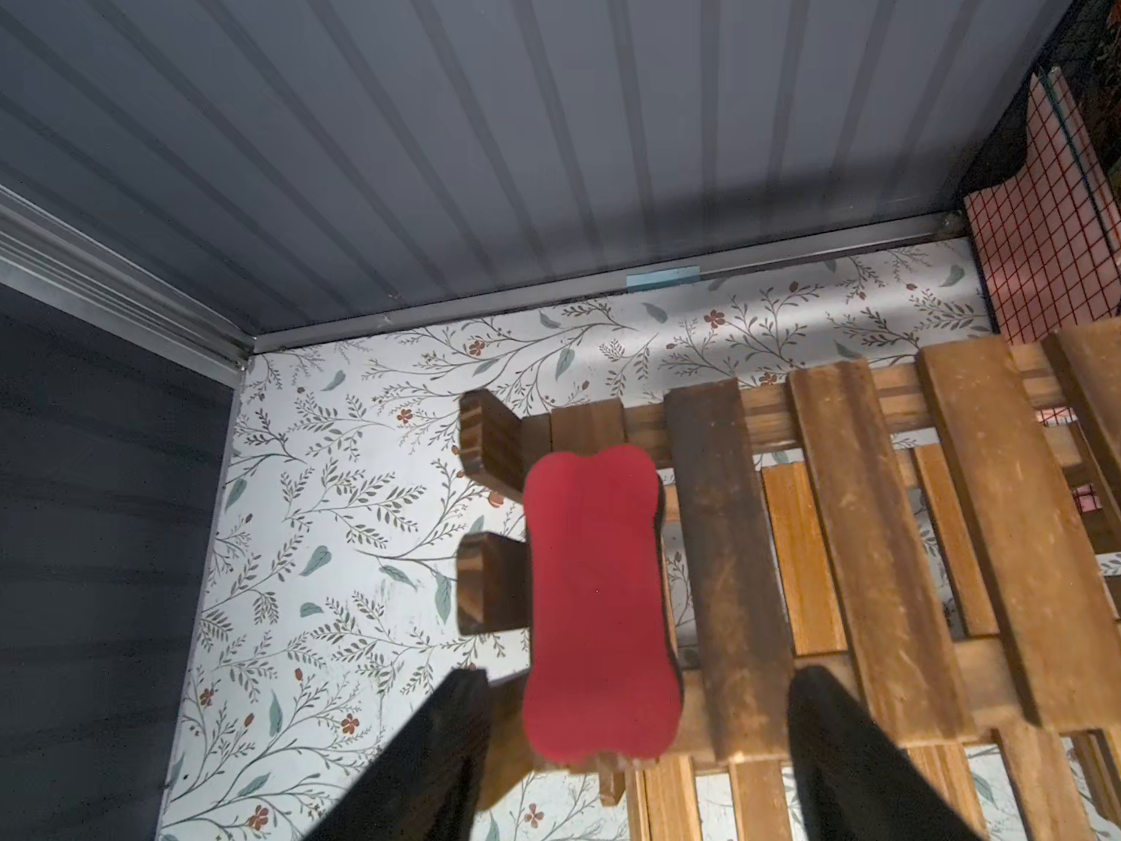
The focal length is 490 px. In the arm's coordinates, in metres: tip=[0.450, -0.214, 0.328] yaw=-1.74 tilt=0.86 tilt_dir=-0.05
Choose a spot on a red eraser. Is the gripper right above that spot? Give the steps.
Red eraser: at (605, 677)
Where the gripper would land: (644, 679)
Gap right in the picture: about -0.009 m
Gap up in the picture: about 0.000 m
Picture right, in the arm's axes = (cos(yaw), sin(yaw)) = (cos(-1.74), sin(-1.74)) = (-0.168, -0.986)
Picture up, in the arm's axes = (-sin(yaw), cos(yaw)) = (0.986, -0.168)
Move = gap right * picture right + gap up * picture up = -0.009 * (-0.168, -0.986) + 0.000 * (0.986, -0.168) = (0.002, 0.009) m
Goal = tip + move = (0.450, -0.214) + (0.002, 0.009) = (0.452, -0.205) m
Distance to move = sqrt(0.002^2 + 0.009^2) = 0.009 m
Lined up (within 0.02 m)? 0.009 < 0.02, so yes
